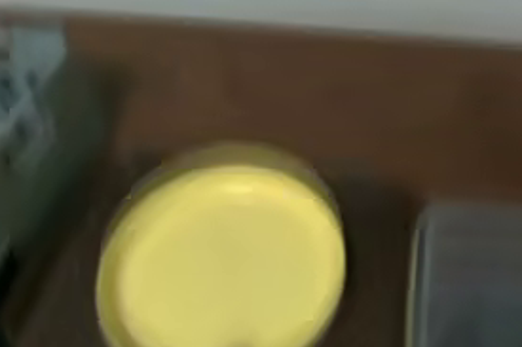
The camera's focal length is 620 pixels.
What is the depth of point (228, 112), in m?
0.58
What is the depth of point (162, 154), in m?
0.56
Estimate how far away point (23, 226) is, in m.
0.49
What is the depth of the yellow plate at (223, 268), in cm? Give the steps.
Real span ≈ 18.6 cm
Edges: (99, 271), (343, 252)
Span in pixels = sqrt((343 - 99)^2 + (271 - 252)^2) = 245 px
Distance from the camera = focal length * real span / span in pixels = 620 * 18.6 / 245 = 47.1 cm
